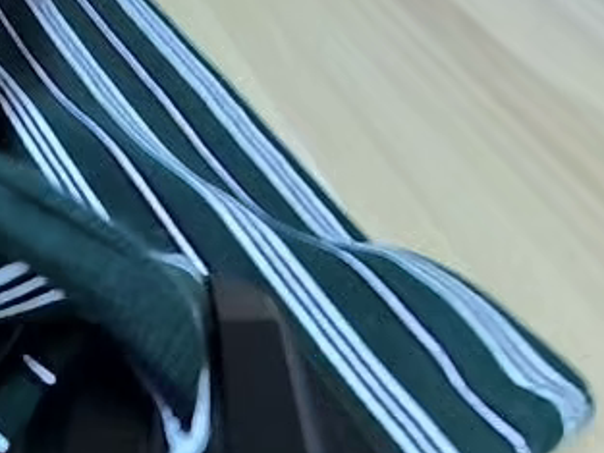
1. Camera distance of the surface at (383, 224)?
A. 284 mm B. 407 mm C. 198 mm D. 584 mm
C.
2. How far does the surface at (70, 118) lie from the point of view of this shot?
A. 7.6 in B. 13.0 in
A.
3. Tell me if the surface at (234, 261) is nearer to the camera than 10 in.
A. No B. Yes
B.
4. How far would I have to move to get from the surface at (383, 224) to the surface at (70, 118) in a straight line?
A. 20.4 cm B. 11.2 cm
B.
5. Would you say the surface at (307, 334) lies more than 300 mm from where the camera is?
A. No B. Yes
A.
